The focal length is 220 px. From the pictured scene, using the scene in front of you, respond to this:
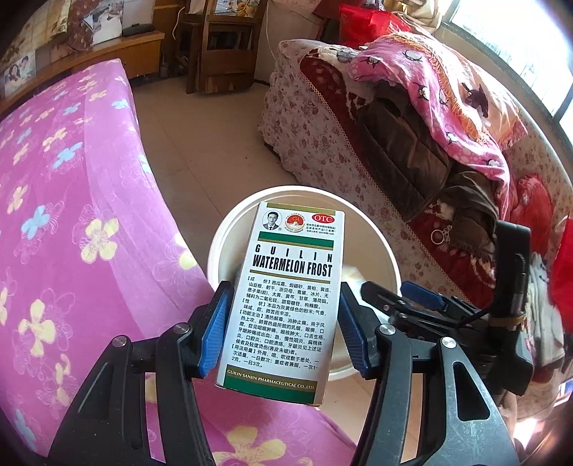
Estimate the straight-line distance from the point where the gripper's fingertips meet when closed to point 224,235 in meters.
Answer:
0.142

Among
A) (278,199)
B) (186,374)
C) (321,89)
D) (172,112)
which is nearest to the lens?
(186,374)

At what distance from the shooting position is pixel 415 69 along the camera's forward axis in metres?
0.314

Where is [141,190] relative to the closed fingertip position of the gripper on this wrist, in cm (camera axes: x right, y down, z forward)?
(-11.9, -7.1, 2.4)

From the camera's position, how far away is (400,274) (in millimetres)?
573

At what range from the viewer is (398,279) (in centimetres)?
28.5

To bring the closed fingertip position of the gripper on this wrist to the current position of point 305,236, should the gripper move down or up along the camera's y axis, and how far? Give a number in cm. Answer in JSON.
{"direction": "up", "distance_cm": 3.4}

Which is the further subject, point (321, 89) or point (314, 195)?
point (321, 89)

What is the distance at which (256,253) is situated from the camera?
0.106 meters

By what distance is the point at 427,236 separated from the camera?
43.1 centimetres

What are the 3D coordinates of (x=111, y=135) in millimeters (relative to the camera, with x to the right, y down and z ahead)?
(-196, -113, 176)

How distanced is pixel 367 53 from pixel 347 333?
56.8cm

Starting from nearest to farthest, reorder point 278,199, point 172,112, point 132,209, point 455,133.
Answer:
point 132,209 → point 278,199 → point 455,133 → point 172,112

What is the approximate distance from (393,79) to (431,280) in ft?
1.616

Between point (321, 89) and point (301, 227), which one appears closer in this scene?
point (301, 227)

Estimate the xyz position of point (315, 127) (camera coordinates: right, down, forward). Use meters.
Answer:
(0.097, -0.322, 0.609)

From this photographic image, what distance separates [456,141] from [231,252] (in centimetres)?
54.0

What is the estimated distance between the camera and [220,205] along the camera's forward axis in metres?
0.704

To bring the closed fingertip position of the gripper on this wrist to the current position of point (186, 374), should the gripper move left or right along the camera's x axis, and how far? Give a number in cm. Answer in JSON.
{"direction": "left", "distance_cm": 3.0}

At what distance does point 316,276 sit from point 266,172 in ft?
2.564

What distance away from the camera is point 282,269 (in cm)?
10.2

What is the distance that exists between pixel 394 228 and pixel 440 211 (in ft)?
0.458

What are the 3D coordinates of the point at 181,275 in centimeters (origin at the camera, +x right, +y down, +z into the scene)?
(-6.8, 2.7, 13.3)

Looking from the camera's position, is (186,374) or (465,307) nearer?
(186,374)

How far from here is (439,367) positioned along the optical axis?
5.0cm

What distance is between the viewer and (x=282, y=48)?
1.767 ft

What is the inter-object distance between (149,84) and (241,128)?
873mm
